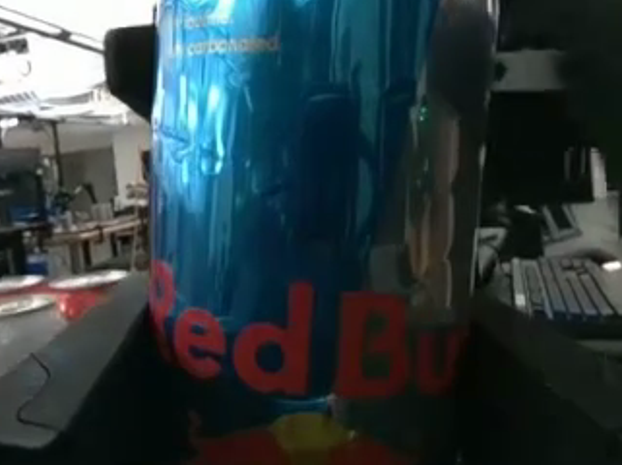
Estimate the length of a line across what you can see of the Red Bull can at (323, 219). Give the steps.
Real size ≈ 4.3 cm
Opposite edges: (152, 211), (476, 228)
Size in the image = √((476 - 152)² + (228 - 211)²) = 324 px
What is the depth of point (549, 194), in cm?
16.7
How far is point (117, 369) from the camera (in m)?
0.076
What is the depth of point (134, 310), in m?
0.090
